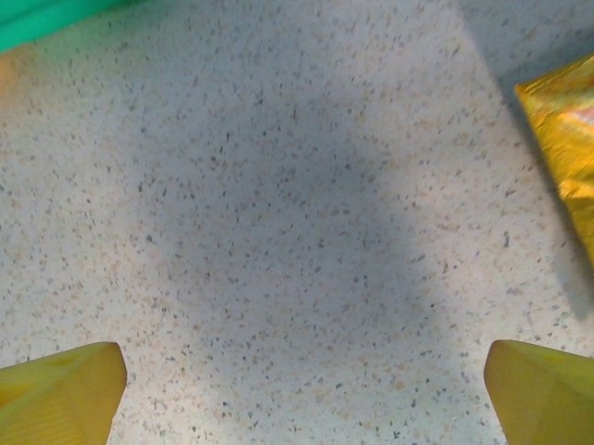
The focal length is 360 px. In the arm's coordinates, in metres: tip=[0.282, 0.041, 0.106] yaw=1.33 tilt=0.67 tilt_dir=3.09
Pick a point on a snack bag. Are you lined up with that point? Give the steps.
Snack bag: pixel (558, 101)
Where the gripper would land if it went straight down: (331, 329)
Offset right in the picture ≈ 0.106 m
Offset up in the picture ≈ 0.100 m
Picture right, in the arm's axes = (cos(yaw), sin(yaw)) = (cos(1.33), sin(1.33)) = (0.238, 0.971)
Picture up, in the arm's axes = (-sin(yaw), cos(yaw)) = (-0.971, 0.238)
Move = offset right × picture right + offset up × picture up = 0.106 × (0.238, 0.971) + 0.100 × (-0.971, 0.238) = (-0.072, 0.127) m
Goal = tip + move = (0.282, 0.041) + (-0.072, 0.127) = (0.210, 0.168) m
Length of the move = √((-0.072)² + 0.127²) = 0.146 m
Lined up (within 0.02 m)? 0.146 ≥ 0.02, so no
